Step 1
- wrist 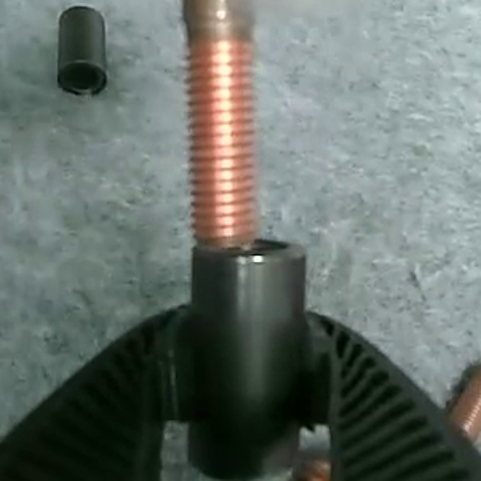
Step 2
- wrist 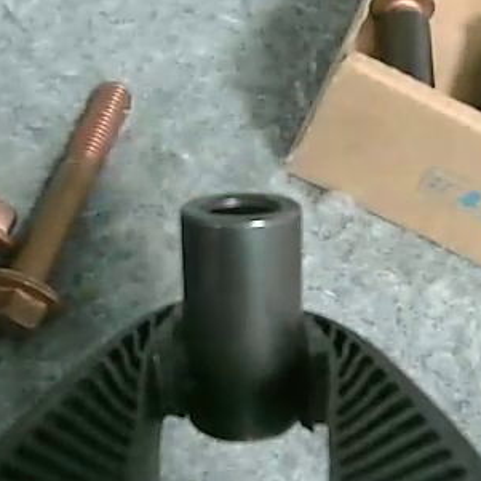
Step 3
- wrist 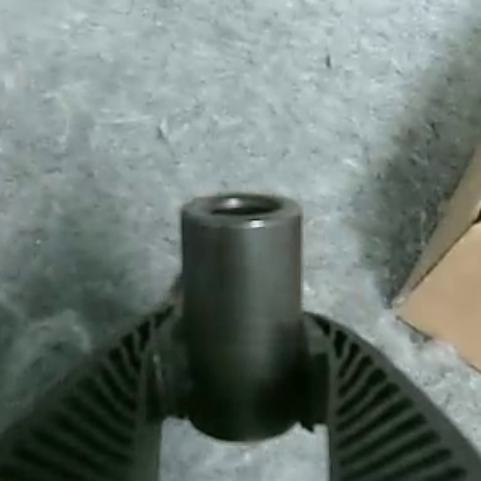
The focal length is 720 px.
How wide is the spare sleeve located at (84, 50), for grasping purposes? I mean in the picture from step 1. Around 1.7 cm across.
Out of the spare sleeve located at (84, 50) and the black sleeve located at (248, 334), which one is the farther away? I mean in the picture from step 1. the spare sleeve
